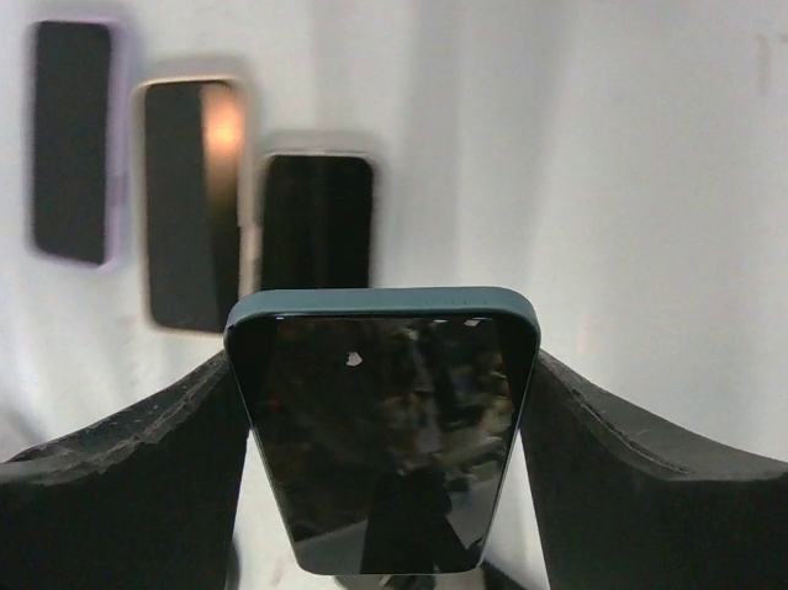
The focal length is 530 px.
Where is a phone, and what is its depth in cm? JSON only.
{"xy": [385, 371], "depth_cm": 12.1}
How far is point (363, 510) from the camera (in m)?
0.15
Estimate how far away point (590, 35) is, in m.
0.25
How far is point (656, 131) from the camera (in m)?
0.24
